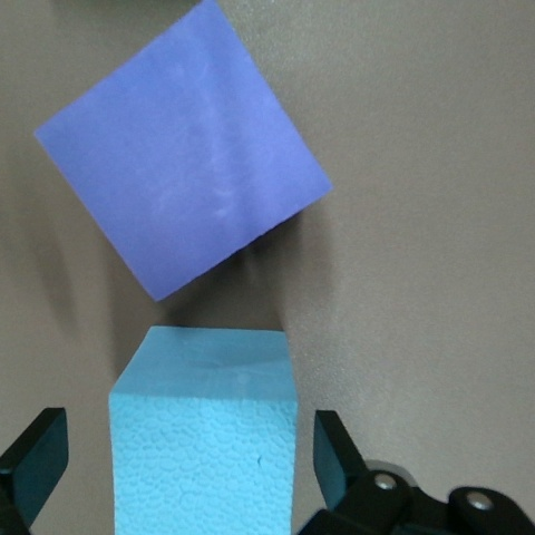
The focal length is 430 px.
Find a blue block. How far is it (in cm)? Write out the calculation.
Location: (205, 406)
Edges: (112, 430), (294, 430)
Size in pixels = 294 − 112 = 182 px
Real size ≈ 5.7 cm
Depth = focal length × real size / size in pixels = 430 × 5.7 / 182 = 13.5 cm
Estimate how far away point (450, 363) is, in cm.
18.6
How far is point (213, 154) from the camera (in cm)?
11.5
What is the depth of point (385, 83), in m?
0.165
